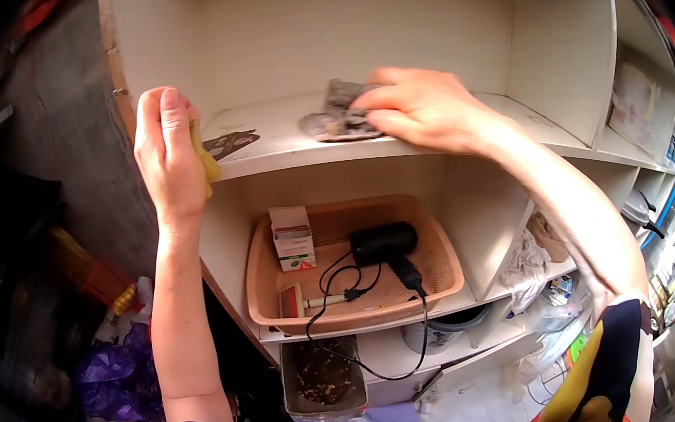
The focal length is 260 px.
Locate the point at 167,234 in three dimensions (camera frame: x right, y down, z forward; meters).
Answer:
(-0.145, 0.017, 0.187)

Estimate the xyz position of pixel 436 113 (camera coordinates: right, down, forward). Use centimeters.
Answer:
(8.0, -8.1, 19.1)

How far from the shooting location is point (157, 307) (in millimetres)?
200

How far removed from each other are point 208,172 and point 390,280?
441 mm

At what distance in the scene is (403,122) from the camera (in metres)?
0.210

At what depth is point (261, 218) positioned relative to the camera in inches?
20.92

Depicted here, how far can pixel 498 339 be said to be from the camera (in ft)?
2.291

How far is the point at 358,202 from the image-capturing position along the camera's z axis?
1.887 feet

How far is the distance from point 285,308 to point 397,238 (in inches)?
11.11

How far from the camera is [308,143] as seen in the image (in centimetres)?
24.1

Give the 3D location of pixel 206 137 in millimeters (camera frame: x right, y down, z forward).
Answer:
(-175, -103, 308)

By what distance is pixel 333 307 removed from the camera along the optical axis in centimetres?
49.2

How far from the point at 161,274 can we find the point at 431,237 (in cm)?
48.9

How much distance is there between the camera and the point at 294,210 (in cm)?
52.9

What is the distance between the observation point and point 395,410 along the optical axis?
3.373ft
